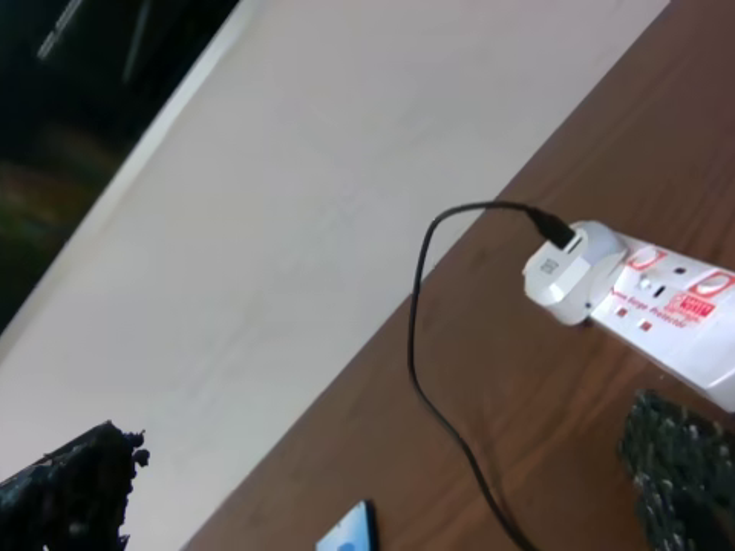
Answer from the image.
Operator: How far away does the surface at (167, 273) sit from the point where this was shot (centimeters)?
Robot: Around 60.7 centimeters
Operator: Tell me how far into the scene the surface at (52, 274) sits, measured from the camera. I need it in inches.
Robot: Around 23.2 inches
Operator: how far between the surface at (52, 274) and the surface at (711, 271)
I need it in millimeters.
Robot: Around 654 millimeters
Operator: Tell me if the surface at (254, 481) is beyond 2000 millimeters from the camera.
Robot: No
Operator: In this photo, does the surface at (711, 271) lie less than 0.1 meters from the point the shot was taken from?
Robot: No
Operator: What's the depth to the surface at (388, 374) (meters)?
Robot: Around 0.568 meters
